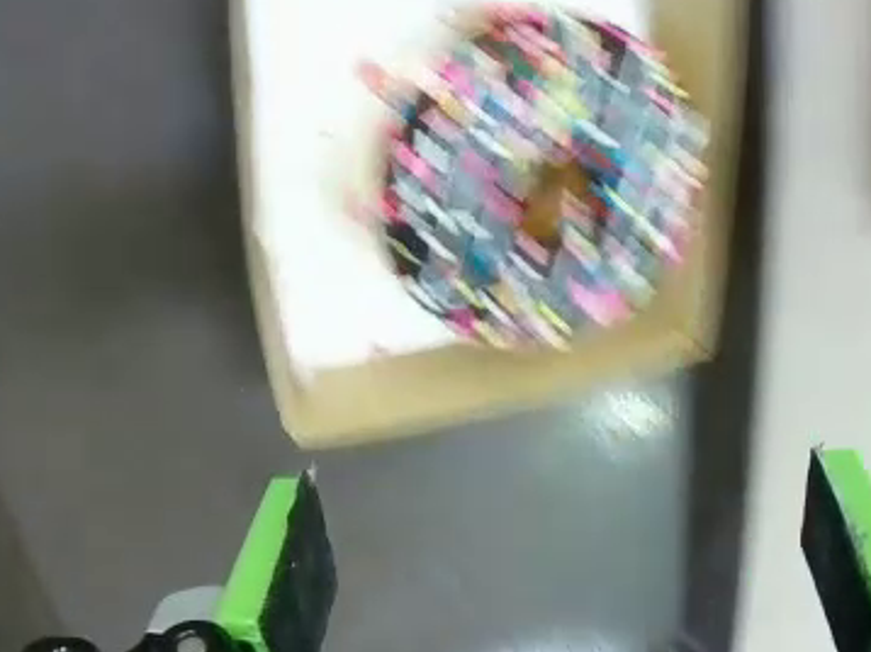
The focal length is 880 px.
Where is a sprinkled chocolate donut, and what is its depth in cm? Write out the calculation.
Location: (543, 171)
Opposite edges: (498, 343), (584, 21)
Span in pixels = sqrt((584 - 498)**2 + (343 - 21)**2) = 333 px
Physical span ~ 8.9 cm
Distance from the camera = focal length * physical span / span in pixels = 880 * 8.9 / 333 = 23.5 cm
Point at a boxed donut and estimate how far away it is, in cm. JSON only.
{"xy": [414, 3], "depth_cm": 23.0}
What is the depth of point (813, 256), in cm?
33.6
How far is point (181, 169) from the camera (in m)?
0.229
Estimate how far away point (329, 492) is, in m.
0.277
